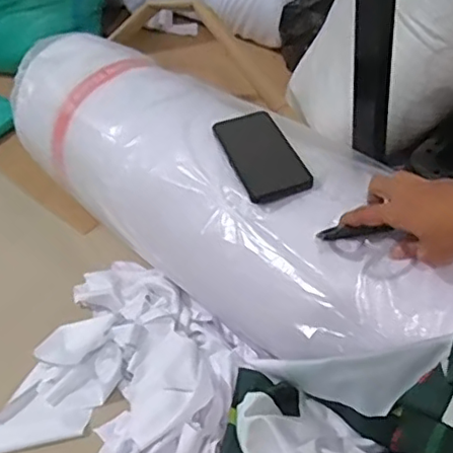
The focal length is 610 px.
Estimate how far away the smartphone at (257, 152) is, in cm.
75.8
